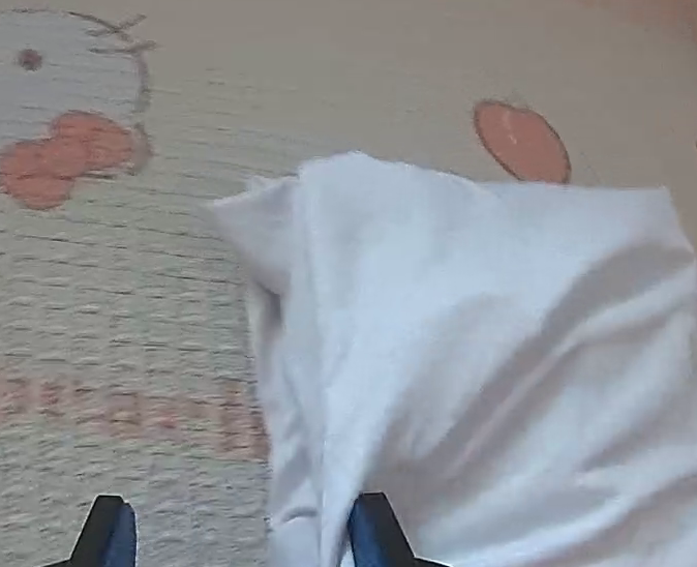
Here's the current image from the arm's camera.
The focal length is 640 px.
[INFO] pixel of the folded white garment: (495, 387)
